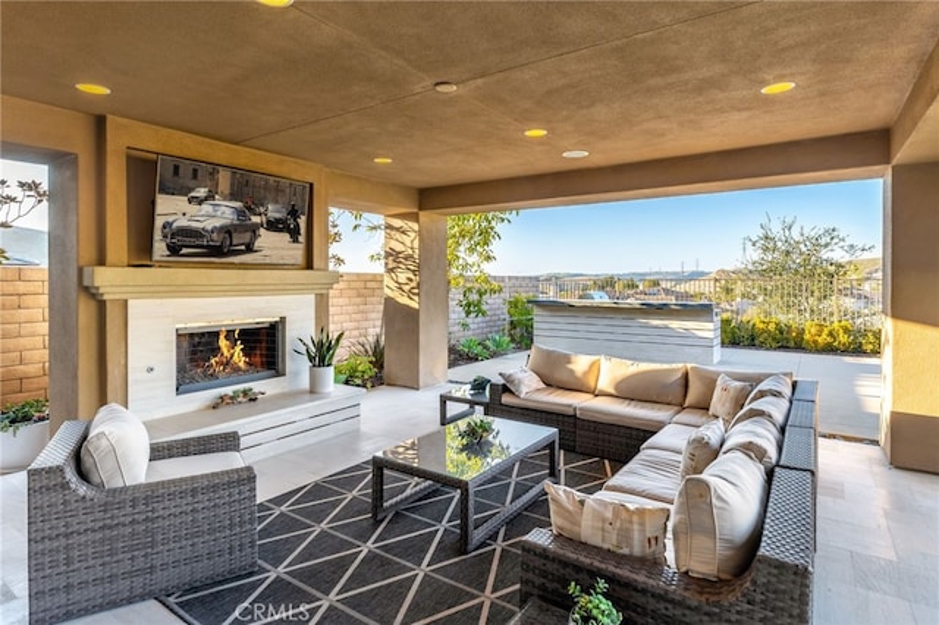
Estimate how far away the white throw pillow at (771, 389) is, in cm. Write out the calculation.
Opposite edges: (748, 395), (792, 390)
Real span: about 31.0 cm
Span in pixels = sqrt((792 - 748)^2 + (395 - 390)^2) = 44 px
Focal length: about 520 px
Distance from the camera = focal length * real span / span in pixels = 520 * 31.0 / 44 = 366.4 cm
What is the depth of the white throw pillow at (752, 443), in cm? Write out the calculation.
Opposite edges: (724, 435), (779, 453)
Real span: about 27.6 cm
Span in pixels = sqrt((779 - 724)^2 + (453 - 435)^2) = 58 px
Distance from the camera = focal length * real span / span in pixels = 520 * 27.6 / 58 = 247.4 cm
